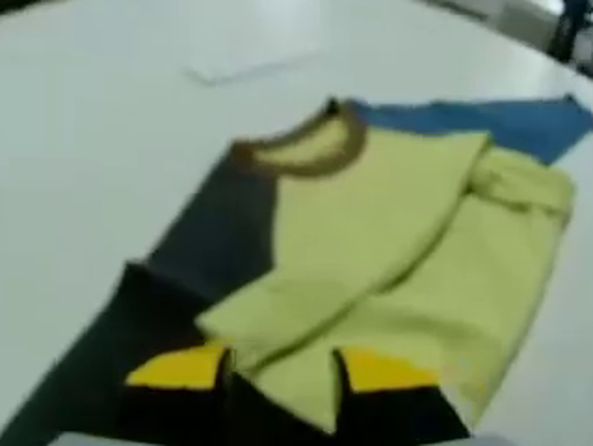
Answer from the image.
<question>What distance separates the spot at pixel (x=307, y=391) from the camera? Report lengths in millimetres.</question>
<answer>Depth: 166 mm.</answer>
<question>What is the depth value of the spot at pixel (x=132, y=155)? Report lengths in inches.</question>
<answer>Roughly 11.8 in from the viewpoint.</answer>
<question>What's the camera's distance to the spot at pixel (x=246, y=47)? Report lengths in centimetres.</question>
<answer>The camera is 49.4 cm from the spot at pixel (x=246, y=47).</answer>
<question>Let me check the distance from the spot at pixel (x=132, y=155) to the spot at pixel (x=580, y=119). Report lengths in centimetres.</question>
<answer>Approximately 60.0 cm.</answer>
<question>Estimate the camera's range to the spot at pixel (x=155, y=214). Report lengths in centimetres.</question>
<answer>25.7 cm or so.</answer>
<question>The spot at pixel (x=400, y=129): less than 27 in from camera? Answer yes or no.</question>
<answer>yes</answer>
